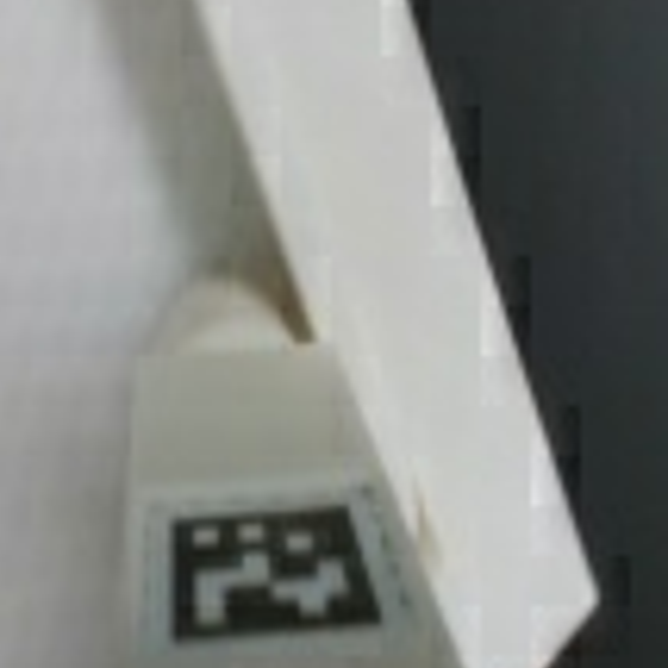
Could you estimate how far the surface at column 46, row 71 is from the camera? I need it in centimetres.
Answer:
17.0 centimetres or so.
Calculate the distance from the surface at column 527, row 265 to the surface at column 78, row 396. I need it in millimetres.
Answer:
About 86 millimetres.
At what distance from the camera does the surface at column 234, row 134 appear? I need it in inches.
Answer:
Looks like 7.0 inches.
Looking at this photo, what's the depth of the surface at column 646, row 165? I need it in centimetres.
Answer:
Roughly 19.5 centimetres from the viewpoint.
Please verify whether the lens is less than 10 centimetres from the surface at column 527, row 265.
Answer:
no
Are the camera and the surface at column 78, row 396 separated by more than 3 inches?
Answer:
yes
